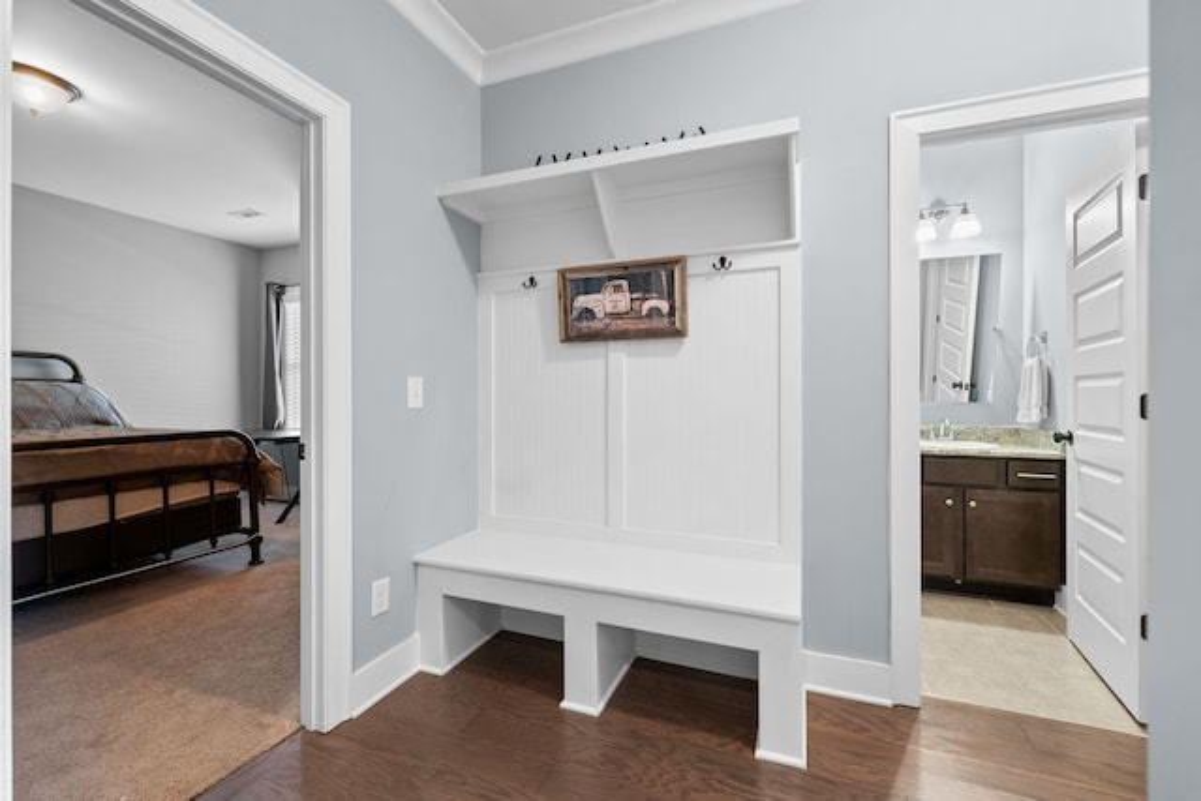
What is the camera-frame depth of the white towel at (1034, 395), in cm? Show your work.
Edge pixels: (1035, 356), (1031, 425)
Real size parallel to the image plane ≈ 37.7 cm
Apparent size = √((1035 - 1031)² + (425 - 356)²) = 69 px
Focal length ≈ 560 px
Depth = focal length · real size / apparent size = 560 · 37.7 / 69 = 306.0 cm
